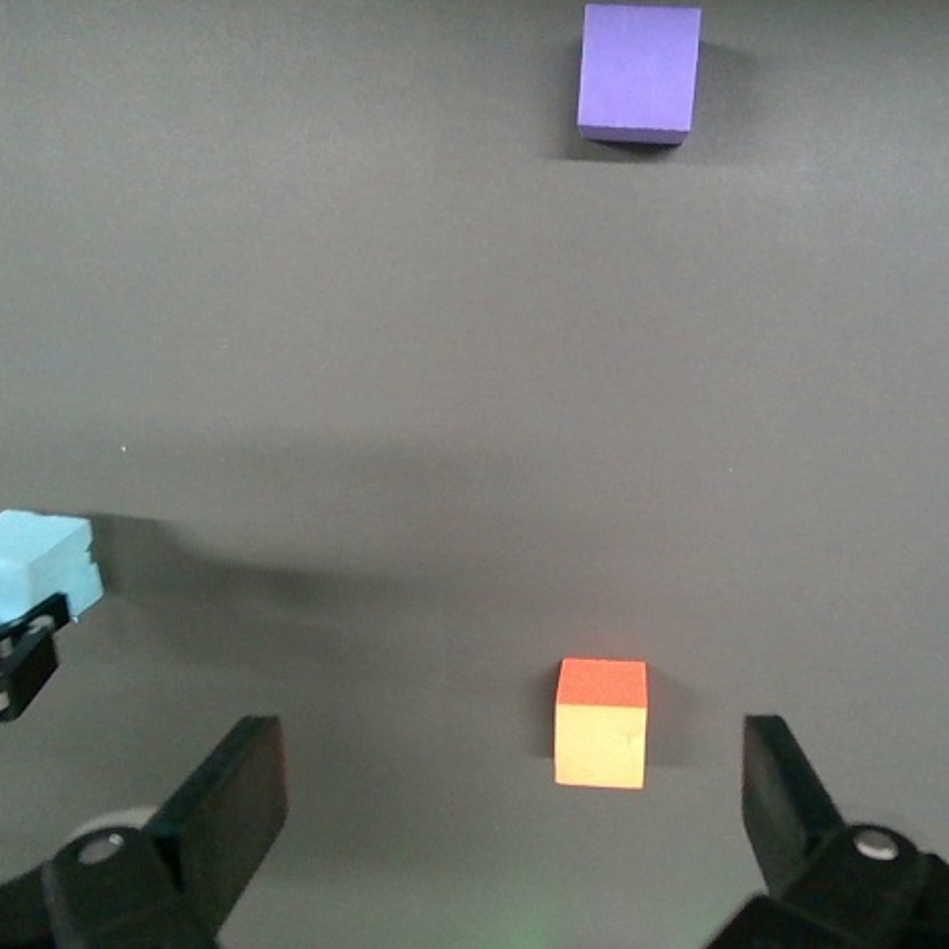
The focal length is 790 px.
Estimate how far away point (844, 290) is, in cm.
48.7
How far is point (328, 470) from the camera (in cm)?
55.1
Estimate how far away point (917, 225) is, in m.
0.47
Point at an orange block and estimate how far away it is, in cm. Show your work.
Pixel: (601, 721)
Edge pixels: (597, 788), (604, 659)
Size in the image = sqrt((604 - 597)^2 + (788 - 659)^2) = 129 px
Physical size ≈ 8.7 cm
Depth = focal length * physical size / size in the image = 790 * 8.7 / 129 = 53.3 cm
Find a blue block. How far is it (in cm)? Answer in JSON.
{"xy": [19, 565], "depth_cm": 49.4}
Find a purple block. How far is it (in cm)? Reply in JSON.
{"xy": [640, 71], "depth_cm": 41.0}
